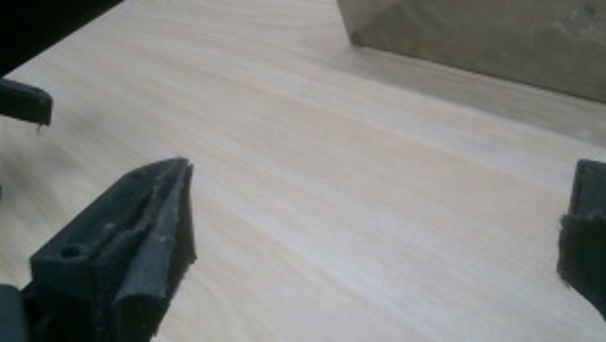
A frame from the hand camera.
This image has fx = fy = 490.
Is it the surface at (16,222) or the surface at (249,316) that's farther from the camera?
the surface at (16,222)

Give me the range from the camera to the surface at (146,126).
~33.3 centimetres

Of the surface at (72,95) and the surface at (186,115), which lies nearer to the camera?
the surface at (186,115)

